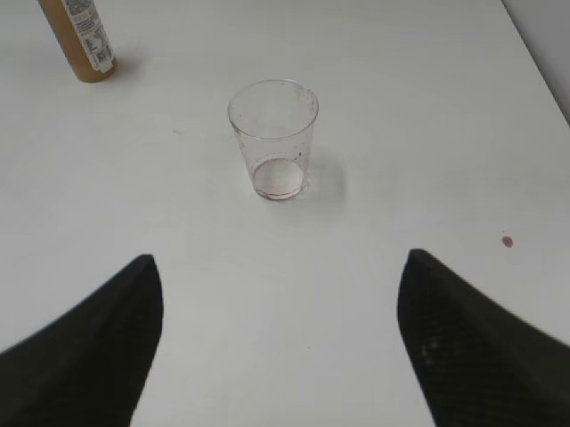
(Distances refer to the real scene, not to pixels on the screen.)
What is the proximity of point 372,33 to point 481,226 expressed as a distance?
0.954ft

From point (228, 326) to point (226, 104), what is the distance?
0.25m

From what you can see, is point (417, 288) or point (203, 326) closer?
point (417, 288)

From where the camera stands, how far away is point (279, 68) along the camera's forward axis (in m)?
0.51

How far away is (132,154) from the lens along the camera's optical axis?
44.4cm

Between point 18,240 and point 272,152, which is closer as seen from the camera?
point 272,152

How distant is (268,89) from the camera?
0.37m

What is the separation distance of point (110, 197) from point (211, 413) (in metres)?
0.22

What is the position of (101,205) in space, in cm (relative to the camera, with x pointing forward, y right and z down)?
(40.7, -17.2, 0.8)

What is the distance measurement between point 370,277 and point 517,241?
0.13 metres

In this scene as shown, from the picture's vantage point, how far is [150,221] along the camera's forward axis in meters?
0.40

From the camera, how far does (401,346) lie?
0.32m

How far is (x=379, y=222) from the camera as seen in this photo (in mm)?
384

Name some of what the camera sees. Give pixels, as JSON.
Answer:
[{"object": "cup", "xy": [272, 139]}]

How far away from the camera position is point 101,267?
37.0cm

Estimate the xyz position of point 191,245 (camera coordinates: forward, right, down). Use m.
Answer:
(0.379, -0.082, 0.042)

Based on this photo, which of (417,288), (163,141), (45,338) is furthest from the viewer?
(163,141)

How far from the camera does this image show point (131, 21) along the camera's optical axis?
0.58 metres
